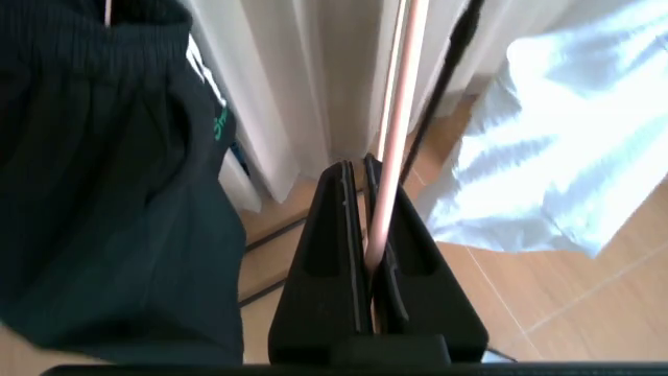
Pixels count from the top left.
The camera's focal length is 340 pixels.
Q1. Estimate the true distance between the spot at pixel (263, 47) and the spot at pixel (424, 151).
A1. 85.0cm

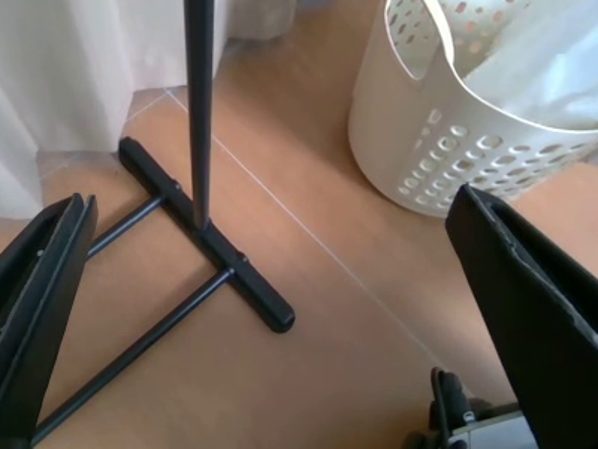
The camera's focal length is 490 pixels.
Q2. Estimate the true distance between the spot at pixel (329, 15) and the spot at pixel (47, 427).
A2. 90.7cm

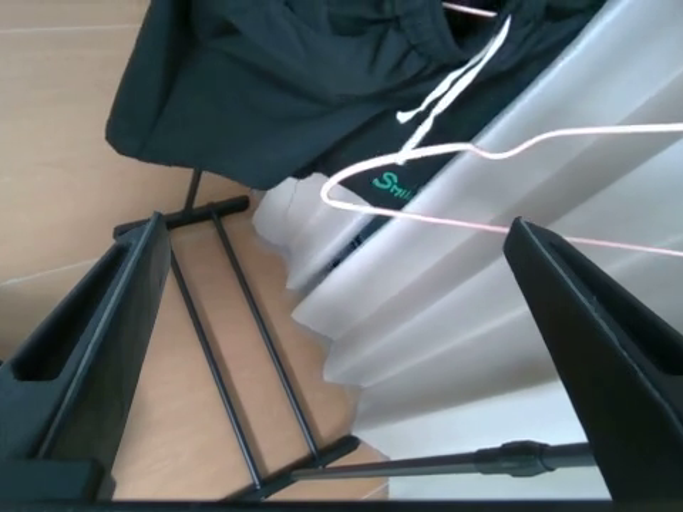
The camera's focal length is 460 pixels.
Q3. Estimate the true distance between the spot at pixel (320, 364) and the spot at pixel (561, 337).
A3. 121.6cm

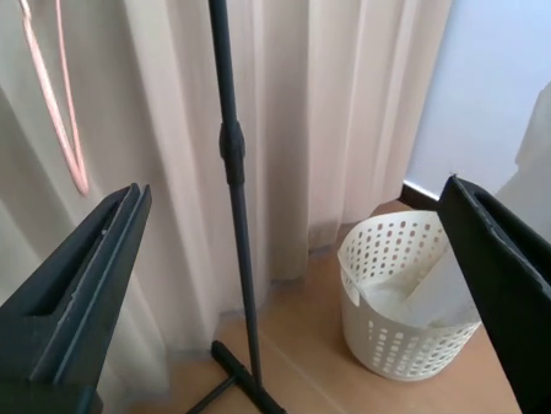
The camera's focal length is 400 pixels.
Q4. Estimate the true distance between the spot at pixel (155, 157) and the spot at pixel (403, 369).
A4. 82.2cm

